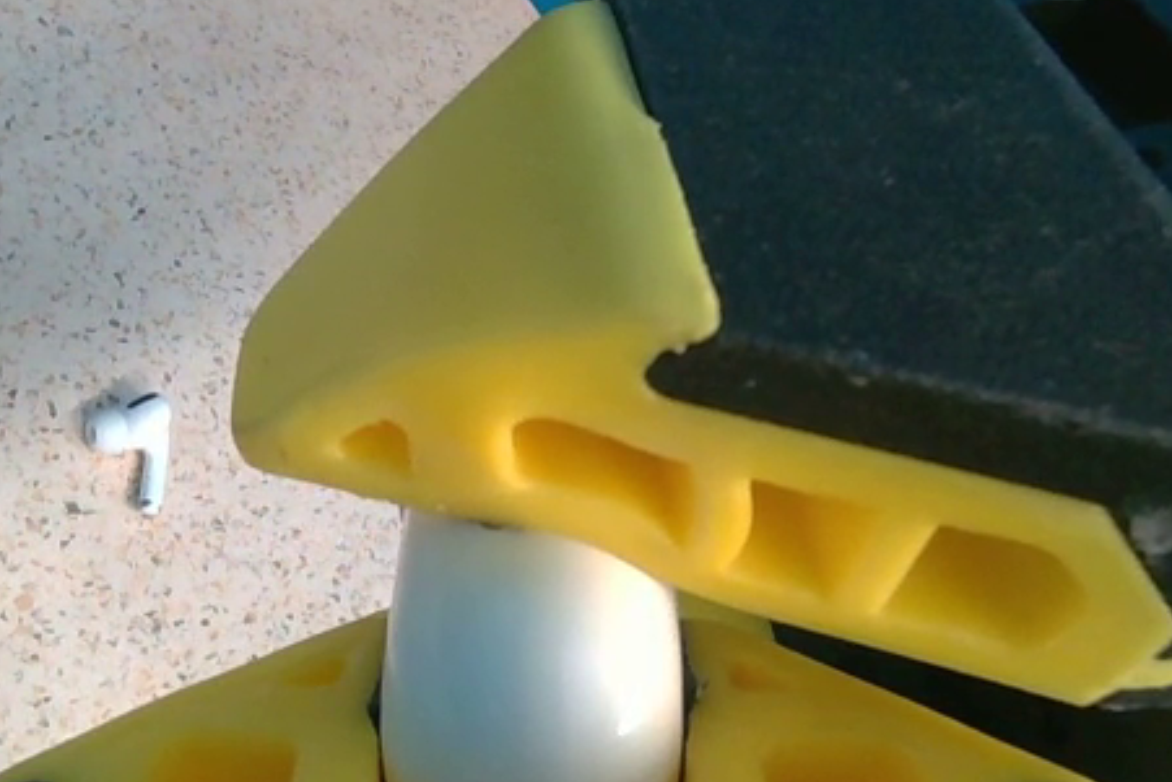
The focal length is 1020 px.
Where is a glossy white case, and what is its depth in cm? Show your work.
Pixel: (528, 676)
Opposite edges: (378, 723), (684, 723)
Apparent size = 684 - 378 = 306 px
Actual size ≈ 2.0 cm
Depth = focal length * actual size / apparent size = 1020 * 2.0 / 306 = 6.7 cm
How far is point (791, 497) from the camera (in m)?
0.063
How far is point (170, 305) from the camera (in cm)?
31.6
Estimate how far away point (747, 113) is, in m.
0.062
